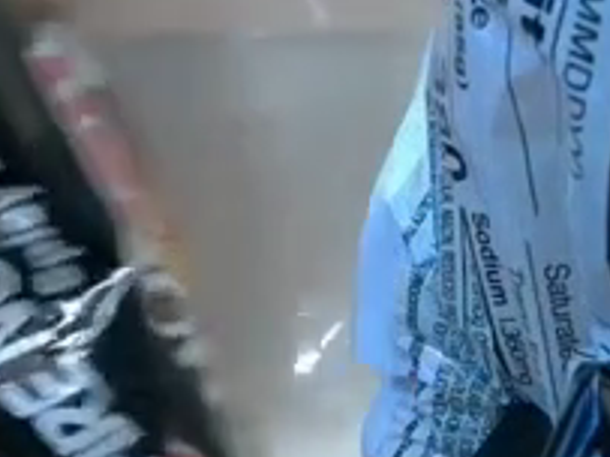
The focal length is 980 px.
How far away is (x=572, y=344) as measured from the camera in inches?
3.35

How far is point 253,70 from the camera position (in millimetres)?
240

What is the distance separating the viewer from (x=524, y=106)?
85 millimetres

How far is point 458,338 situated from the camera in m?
0.107

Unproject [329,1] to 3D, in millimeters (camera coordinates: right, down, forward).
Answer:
(7, -53, 235)

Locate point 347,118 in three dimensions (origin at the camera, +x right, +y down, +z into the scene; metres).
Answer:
(0.012, -0.028, 0.251)

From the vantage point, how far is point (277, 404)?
0.242 meters

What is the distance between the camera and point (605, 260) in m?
0.078

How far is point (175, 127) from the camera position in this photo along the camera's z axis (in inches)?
9.25

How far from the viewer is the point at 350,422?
25.0 cm

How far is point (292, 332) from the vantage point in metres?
0.245

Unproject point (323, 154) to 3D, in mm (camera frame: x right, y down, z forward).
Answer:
(6, -18, 249)
